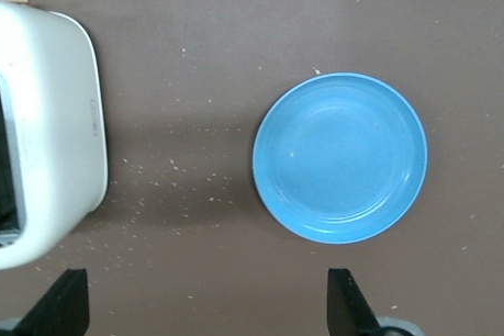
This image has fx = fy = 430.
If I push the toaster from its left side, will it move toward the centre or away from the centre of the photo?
Toward the centre

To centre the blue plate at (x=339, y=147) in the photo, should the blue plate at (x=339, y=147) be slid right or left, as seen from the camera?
Left

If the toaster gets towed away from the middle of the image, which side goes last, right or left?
Right

